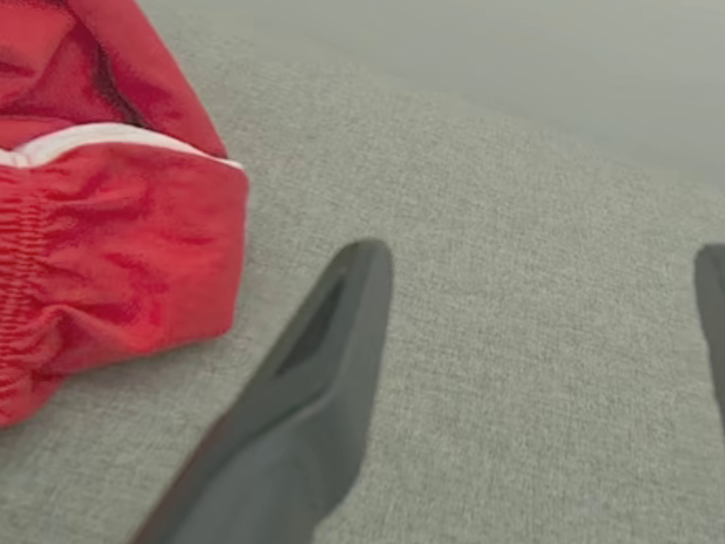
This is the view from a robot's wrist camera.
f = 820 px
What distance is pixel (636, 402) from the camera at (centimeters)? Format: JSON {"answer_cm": 25.6}
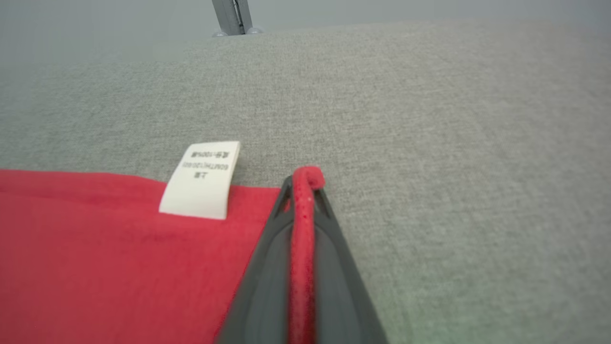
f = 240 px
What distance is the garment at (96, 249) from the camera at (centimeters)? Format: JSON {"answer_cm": 8.2}
